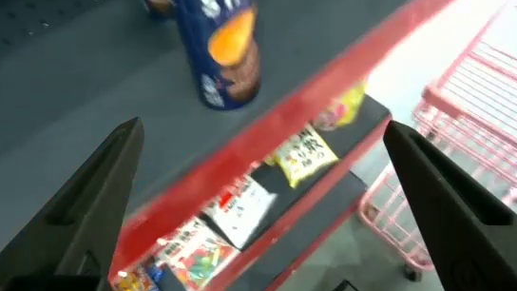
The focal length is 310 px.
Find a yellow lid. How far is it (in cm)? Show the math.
Location: (229, 40)
Opposite edges: (214, 59), (254, 19)
Apparent size = √((254 - 214)² + (59 - 19)²) = 57 px
True size ≈ 4.3 cm
Distance from the camera = focal length · true size / apparent size = 310 · 4.3 / 57 = 23.4 cm
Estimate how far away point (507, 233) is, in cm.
7.4
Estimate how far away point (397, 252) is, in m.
1.01
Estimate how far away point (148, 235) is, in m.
0.27
